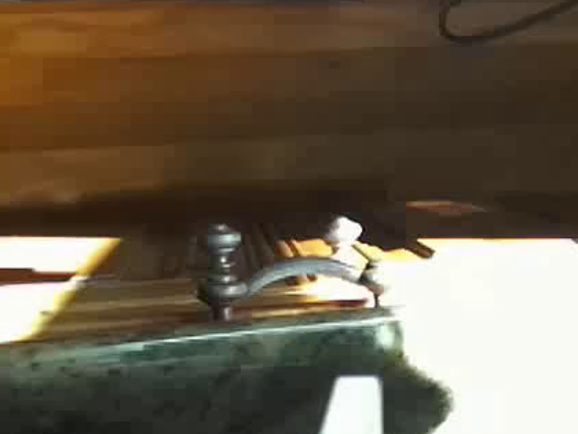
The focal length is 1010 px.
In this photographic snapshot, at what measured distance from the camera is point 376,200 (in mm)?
1315

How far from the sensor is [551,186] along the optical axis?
1317 mm

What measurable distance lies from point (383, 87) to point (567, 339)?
0.942 meters

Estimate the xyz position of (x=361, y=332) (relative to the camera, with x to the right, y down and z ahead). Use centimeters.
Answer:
(2.6, 4.2, 36.5)

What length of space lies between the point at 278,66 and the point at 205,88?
92 millimetres

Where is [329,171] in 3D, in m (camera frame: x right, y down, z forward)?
(0.054, -0.057, 1.305)

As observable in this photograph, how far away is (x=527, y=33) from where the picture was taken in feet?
4.195

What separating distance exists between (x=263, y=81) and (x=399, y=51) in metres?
0.173

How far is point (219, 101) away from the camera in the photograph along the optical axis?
1282 millimetres

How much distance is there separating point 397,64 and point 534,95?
18.3cm

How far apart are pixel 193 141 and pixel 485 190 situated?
375 millimetres

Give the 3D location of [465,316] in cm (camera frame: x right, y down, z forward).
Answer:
(6.5, 3.6, 36.7)

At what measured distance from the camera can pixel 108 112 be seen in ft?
4.188

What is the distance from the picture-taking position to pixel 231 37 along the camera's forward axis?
50.00 inches

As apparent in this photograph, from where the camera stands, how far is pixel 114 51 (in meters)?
1.265

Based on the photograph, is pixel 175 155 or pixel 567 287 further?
pixel 175 155

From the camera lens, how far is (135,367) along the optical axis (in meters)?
0.359

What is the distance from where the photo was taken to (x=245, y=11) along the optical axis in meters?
1.265

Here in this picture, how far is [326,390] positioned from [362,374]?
0.047 feet
